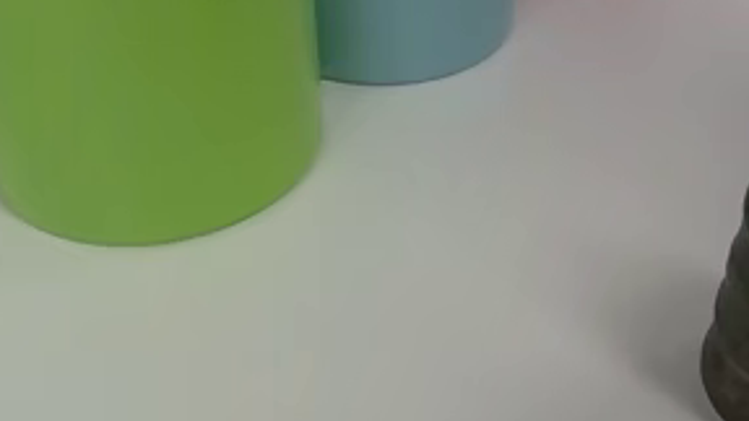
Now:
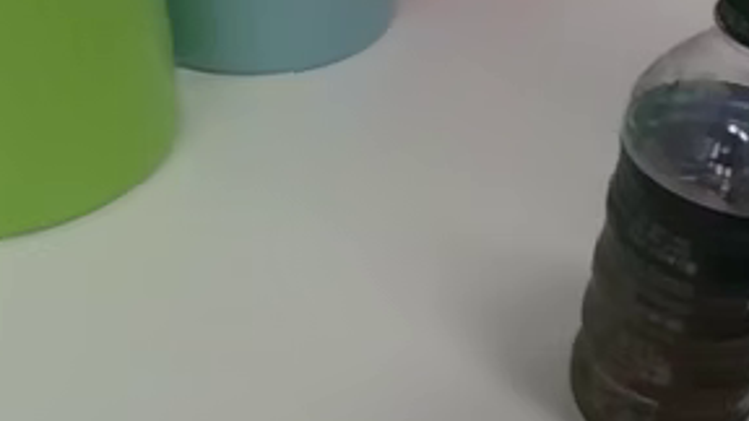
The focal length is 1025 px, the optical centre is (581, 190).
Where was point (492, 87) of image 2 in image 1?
[608, 94]
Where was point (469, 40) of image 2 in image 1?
[583, 49]
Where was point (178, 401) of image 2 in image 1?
[344, 392]
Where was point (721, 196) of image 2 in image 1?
out of view
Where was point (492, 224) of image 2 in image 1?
[617, 227]
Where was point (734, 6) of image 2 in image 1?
out of view
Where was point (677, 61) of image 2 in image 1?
out of view
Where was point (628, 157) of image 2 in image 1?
out of view
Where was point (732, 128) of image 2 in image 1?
out of view
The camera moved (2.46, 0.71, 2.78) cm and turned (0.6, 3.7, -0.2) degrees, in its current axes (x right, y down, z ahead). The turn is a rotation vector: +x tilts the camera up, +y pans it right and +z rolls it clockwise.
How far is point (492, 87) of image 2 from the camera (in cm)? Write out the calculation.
Same point in image 1: (608, 94)
Lens distortion: small
Without the rotation = (608, 94) rotated by (-0.6, -3.7, 0.2) degrees = (542, 105)
Disparity in x = 542 - 492 = 50 px
Pixels from centre = 542 - 581 = -39 px
Depth = (focal length * move right - pixels from centre * move ahead) / disparity = (1025 * 2.46 - (-39) * 2.78) / 50 = (2521.5 - (-108.42)) / 50 = 2629.92 / 50 = 52.6 cm
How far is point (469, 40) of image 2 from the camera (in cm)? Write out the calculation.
Same point in image 1: (583, 49)
Lens distortion: small
Without the rotation = (583, 49) rotated by (-0.6, -3.7, 0.2) degrees = (517, 60)
Disparity in x = 517 - 469 = 48 px
Pixels from centre = 517 - 581 = -64 px
Depth = (focal length * move right - pixels from centre * move ahead) / disparity = (1025 * 2.46 - (-64) * 2.78) / 48 = (2521.5 - (-177.92)) / 48 = 2699.42 / 48 = 56.2 cm
